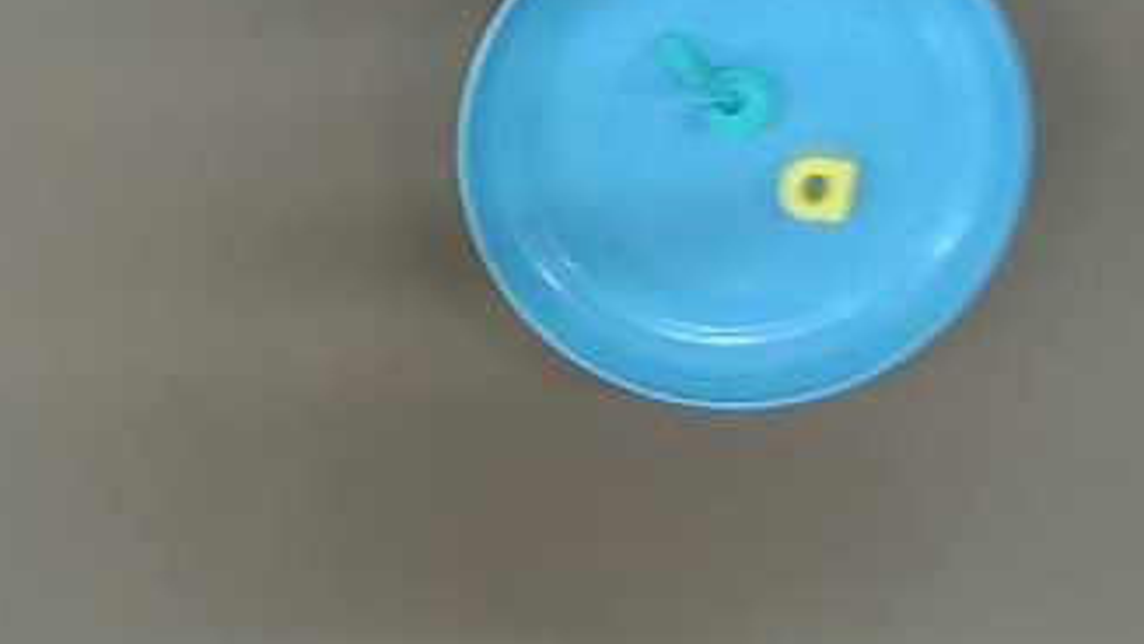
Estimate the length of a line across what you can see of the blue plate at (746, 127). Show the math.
Physical span ≈ 19.6 cm
Edge pixels: (460, 141), (1030, 141)
Apparent span = 1030 - 460 = 570 px
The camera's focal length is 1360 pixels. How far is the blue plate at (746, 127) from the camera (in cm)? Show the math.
Distance = focal length * physical span / apparent span = 1360 * 19.6 / 570 = 46.8 cm
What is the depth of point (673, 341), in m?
0.512
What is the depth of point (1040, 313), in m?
0.510
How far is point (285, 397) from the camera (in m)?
0.546
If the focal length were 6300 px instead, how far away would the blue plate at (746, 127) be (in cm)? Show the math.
Distance = focal length * physical span / apparent span = 6300 * 19.6 / 570 = 216.6 cm
